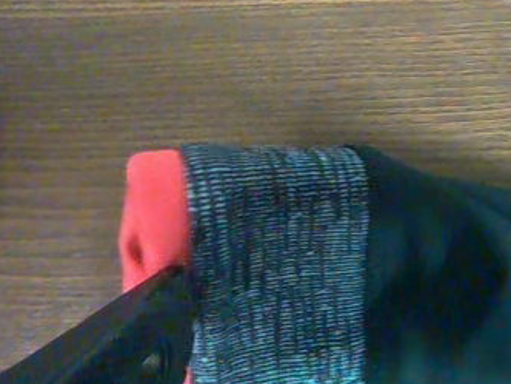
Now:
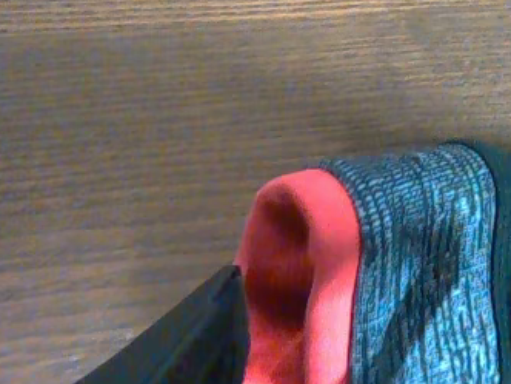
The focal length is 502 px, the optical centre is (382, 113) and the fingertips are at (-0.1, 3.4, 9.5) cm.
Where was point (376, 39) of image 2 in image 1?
[494, 24]
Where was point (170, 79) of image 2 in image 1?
[298, 55]
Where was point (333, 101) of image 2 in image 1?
[448, 82]
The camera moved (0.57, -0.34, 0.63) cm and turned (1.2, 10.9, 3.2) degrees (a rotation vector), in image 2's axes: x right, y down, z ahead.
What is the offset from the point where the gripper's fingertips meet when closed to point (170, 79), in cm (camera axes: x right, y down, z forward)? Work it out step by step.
Same point in image 1: (298, 55)
Lens distortion: small
Corrected for the turn = (298, 55) rotated by (-1.2, -10.9, -3.2) degrees = (193, 71)
Parallax in x = 193 - 170 = 23 px
Pixels from centre = 193 - 382 = -189 px
Depth = (focal length * move right - pixels from centre * move ahead) / parallax = (502 * 0.57 - (-189) * 0.63) / 23 = (286.14 - (-119.07)) / 23 = 405.21 / 23 = 17.6 cm
Right of the camera = (x - centre x) * depth / focal length = (170 - 382) * 17.6 / 502 = -7.4 cm
Down from the camera = (y - centre y) * depth / focal length = (79 - 113) * 17.6 / 502 = -1.2 cm
From the fingertips = (right, down, depth) - fingertips = (-7.4, -1.2, 17.6) - (-0.1, 3.4, 9.5) = (-7.3, -4.6, 8.1) cm
Between the fingers? no
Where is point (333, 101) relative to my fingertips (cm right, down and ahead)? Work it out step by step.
Same point in image 1: (448, 82)
Lens distortion: small
Corrected for the turn = (448, 82) rotated by (-1.2, -10.9, -3.2) degrees = (351, 92)
Parallax in x = 351 - 333 = 18 px
Pixels from centre = 351 - 382 = -31 px
Depth = (focal length * move right - pixels from centre * move ahead) / parallax = (502 * 0.57 - (-31) * 0.63) / 18 = (286.14 - (-19.53)) / 18 = 305.67 / 18 = 17.0 cm
Right of the camera = (x - centre x) * depth / focal length = (333 - 382) * 17.0 / 502 = -1.7 cm
Down from the camera = (y - centre y) * depth / focal length = (101 - 113) * 17.0 / 502 = -0.4 cm
From the fingertips = (right, down, depth) - fingertips = (-1.7, -0.4, 17.0) - (-0.1, 3.4, 9.5) = (-1.6, -3.8, 7.5) cm
Between the fingers? no
